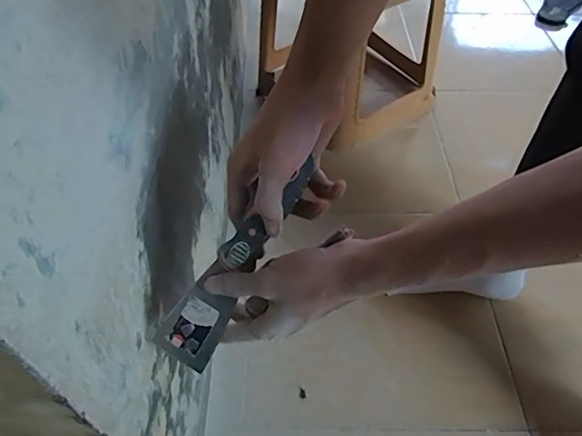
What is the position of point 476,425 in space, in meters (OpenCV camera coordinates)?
(0.261, 0.292, 0.661)

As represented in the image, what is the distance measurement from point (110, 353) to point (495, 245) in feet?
0.851

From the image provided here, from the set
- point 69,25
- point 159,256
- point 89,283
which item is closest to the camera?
point 69,25

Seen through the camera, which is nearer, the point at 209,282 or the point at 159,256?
the point at 209,282

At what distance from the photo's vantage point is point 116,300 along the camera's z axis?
0.332 metres

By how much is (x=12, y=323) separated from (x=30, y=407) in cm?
8.7

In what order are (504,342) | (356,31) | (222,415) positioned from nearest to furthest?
(356,31), (222,415), (504,342)

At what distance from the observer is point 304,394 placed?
0.688 metres

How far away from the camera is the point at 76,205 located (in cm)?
26.6

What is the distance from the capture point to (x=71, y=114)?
0.261 metres

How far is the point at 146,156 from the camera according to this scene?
1.299ft

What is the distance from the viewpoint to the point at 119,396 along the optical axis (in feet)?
1.112

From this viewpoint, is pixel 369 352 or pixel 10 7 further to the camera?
pixel 369 352

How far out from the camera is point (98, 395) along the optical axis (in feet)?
0.978

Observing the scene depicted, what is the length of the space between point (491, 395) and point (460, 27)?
1239 millimetres

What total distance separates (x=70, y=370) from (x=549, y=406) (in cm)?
68.9

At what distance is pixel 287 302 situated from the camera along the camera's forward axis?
330mm

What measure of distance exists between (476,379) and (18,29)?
719 mm

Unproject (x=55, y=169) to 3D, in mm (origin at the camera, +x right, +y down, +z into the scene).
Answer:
(-122, -25, 242)

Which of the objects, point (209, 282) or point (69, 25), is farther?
point (209, 282)

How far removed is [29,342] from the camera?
217 millimetres

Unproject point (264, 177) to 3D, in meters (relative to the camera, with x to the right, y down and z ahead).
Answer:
(-0.018, -0.028, 0.327)

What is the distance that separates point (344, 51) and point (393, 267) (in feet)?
0.499
